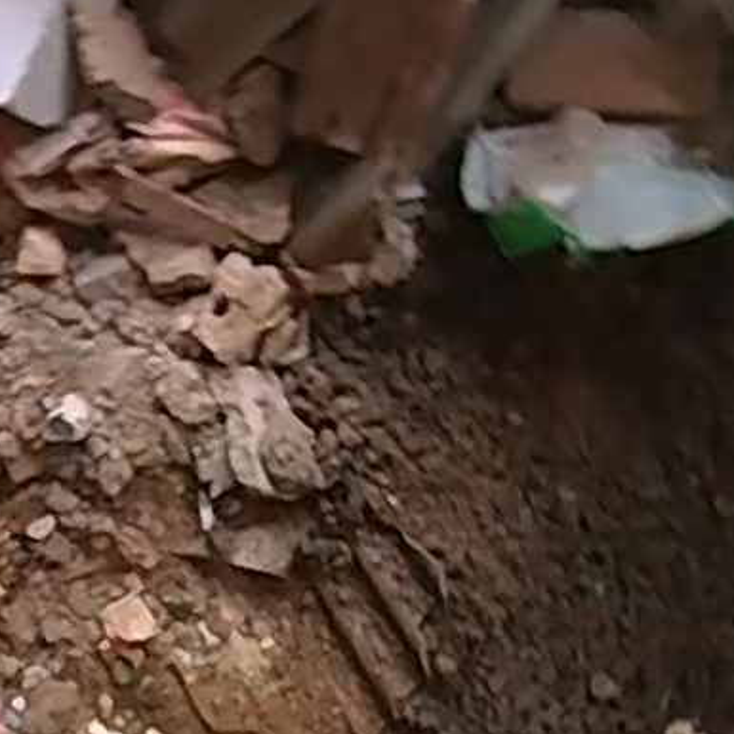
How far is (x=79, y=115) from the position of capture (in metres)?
1.088

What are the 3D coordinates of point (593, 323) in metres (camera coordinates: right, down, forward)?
(0.216, -0.041, 1.100)

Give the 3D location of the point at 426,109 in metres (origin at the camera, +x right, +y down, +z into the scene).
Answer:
(0.052, -0.223, 1.029)

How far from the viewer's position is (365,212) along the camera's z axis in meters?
1.077

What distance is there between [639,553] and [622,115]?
448mm

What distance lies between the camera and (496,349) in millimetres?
1118

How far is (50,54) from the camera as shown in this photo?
1.053 m

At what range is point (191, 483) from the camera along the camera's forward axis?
3.954ft

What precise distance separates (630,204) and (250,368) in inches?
16.20

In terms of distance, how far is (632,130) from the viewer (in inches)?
39.78

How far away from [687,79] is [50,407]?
2.211 feet

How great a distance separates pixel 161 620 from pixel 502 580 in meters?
0.394

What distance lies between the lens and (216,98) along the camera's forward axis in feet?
3.605

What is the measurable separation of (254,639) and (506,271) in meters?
0.492

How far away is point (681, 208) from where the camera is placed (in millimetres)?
934

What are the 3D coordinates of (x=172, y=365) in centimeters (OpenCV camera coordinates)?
(-19.3, -0.1, 117.0)

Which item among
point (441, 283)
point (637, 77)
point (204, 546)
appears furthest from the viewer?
point (204, 546)

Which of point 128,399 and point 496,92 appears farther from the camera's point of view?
point 128,399

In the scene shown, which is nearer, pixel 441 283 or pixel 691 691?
pixel 441 283

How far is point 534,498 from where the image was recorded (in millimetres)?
1129

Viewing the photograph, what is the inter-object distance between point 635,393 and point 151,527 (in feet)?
1.711

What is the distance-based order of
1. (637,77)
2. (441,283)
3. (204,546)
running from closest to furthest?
(637,77) → (441,283) → (204,546)

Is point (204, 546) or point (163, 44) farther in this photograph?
point (204, 546)
